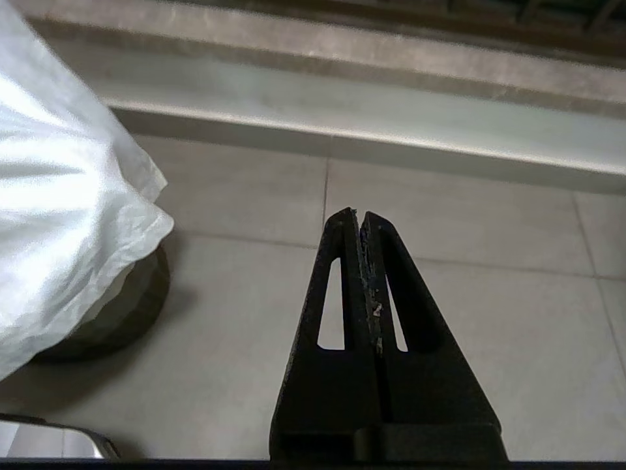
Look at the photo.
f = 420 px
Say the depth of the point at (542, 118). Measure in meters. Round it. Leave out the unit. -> 0.85
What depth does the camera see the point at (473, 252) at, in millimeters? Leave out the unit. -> 895
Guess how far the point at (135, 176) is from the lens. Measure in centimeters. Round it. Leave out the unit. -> 47
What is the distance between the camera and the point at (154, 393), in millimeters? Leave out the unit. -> 704
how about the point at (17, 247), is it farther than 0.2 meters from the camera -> yes
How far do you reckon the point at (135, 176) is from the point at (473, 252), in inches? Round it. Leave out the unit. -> 27
